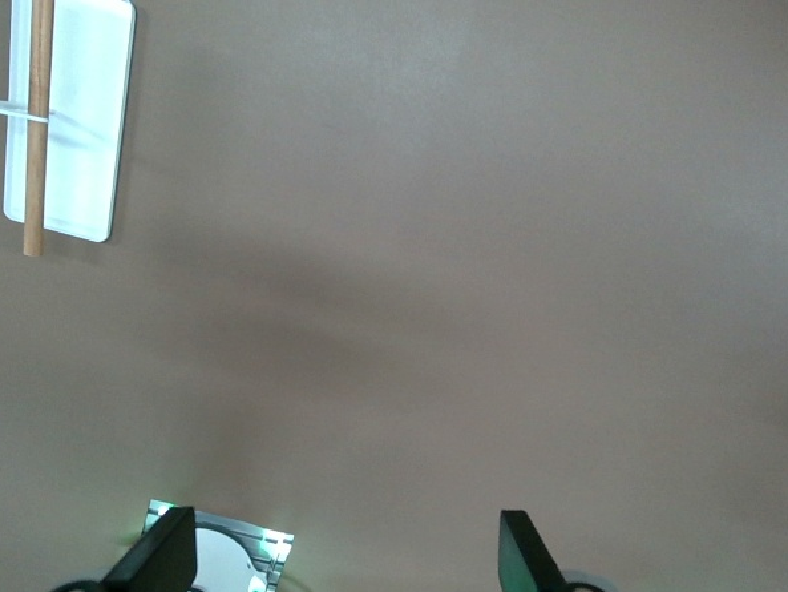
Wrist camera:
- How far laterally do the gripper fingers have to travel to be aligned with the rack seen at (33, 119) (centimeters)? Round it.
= 27 left
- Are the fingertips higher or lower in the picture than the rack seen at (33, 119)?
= lower
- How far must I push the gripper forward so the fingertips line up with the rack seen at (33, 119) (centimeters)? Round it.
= 27
